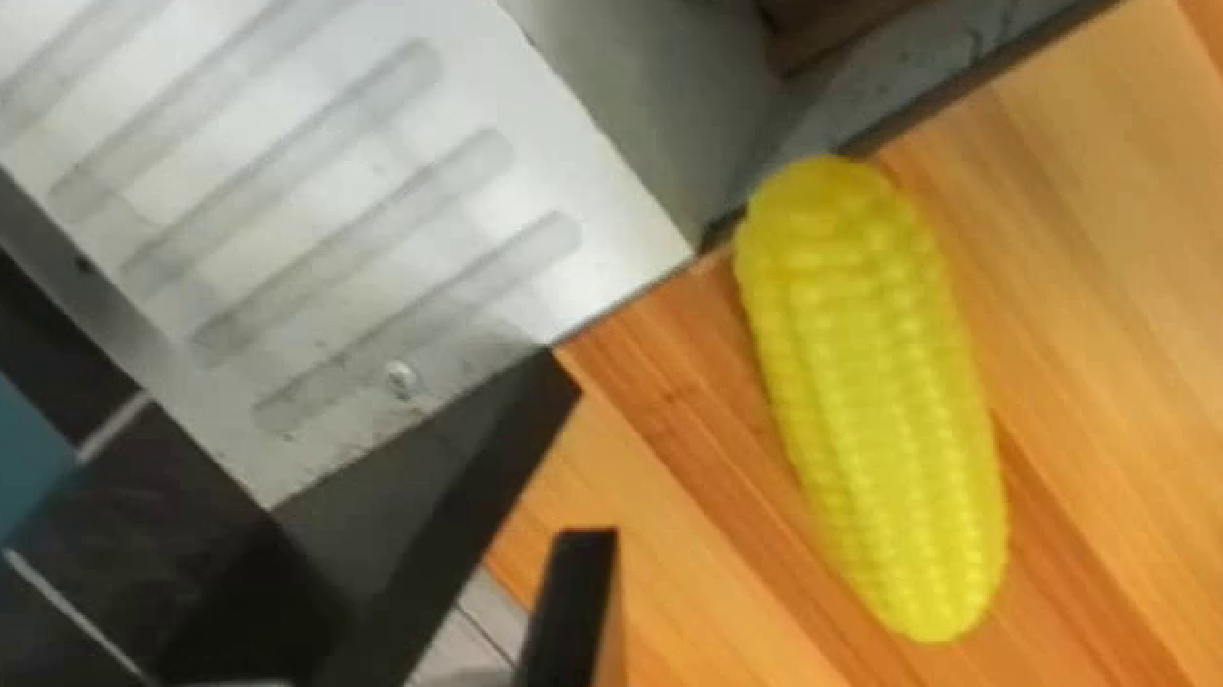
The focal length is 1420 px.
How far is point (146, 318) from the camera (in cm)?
27.2
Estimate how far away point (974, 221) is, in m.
0.23
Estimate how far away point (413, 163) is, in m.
0.24
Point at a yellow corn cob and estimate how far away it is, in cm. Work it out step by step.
Position in the image: (875, 395)
Endpoints: (774, 428), (982, 374)
Apparent span = sqrt((982 - 774)^2 + (428 - 374)^2) = 215 px
Physical span: about 3.5 cm
Distance = focal length * physical span / apparent span = 1420 * 3.5 / 215 = 23.1 cm
